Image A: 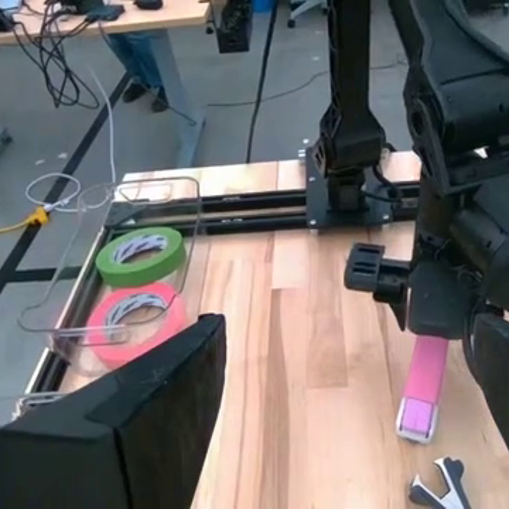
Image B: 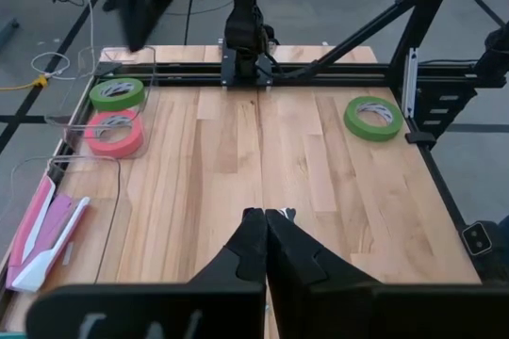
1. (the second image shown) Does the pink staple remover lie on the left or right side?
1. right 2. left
2.
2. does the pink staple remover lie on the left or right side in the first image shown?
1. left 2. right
2.
